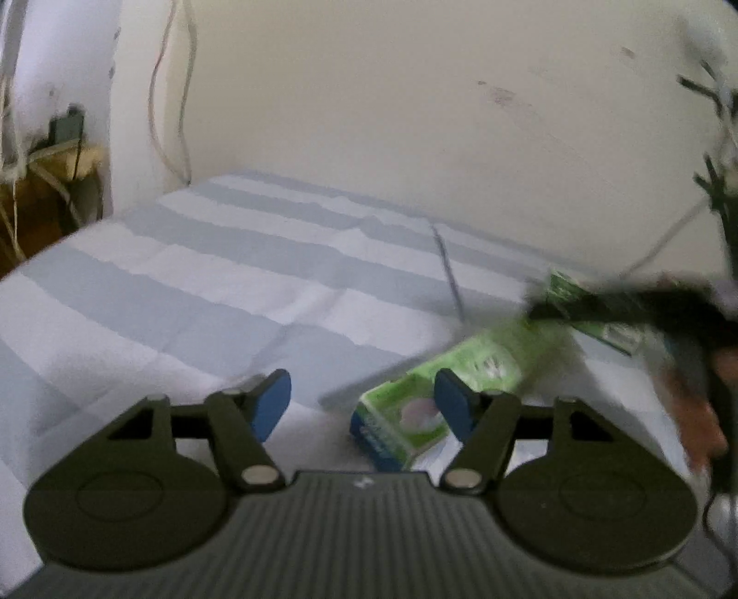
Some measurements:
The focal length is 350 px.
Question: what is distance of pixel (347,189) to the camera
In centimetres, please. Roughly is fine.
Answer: 50 centimetres

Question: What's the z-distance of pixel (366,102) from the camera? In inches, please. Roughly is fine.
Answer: 17 inches

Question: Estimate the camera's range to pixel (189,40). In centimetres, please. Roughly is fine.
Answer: 37 centimetres

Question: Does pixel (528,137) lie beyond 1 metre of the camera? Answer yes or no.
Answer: no

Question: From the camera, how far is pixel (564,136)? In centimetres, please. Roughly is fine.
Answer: 40 centimetres

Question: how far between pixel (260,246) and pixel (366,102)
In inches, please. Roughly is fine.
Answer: 11 inches

